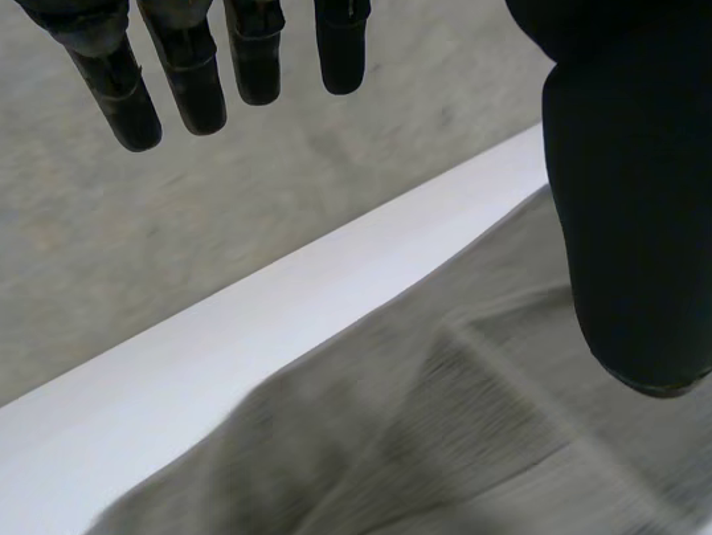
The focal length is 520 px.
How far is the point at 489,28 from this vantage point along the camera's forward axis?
0.74m

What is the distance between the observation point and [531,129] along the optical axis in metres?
0.79

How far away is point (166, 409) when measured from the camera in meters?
0.42

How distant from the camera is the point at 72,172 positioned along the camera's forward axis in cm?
56.2

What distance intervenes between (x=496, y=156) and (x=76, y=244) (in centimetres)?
53.8

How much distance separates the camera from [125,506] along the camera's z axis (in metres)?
0.33

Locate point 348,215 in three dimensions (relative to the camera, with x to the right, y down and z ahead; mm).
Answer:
(-10, -70, 703)

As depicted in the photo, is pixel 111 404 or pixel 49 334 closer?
pixel 111 404

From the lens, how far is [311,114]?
65.8 cm

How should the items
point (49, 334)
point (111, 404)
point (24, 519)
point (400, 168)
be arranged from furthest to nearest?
point (400, 168) → point (49, 334) → point (111, 404) → point (24, 519)

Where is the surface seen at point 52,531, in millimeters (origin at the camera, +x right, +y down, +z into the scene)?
(-195, 170, 328)

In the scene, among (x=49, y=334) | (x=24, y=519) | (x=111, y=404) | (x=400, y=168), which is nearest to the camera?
(x=24, y=519)

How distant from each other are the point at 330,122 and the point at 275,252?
18.0 cm

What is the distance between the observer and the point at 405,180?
72.8cm

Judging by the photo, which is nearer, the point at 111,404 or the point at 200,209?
the point at 111,404

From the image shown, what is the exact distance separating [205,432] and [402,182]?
1.513 ft

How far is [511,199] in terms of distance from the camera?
1.852ft

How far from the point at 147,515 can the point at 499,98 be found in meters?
0.69

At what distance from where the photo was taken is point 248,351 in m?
0.46

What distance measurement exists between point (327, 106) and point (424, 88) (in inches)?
5.69

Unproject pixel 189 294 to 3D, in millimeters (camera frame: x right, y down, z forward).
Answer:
(-203, 33, 636)

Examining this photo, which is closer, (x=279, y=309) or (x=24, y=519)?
(x=24, y=519)

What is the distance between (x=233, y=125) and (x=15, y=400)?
0.40 meters
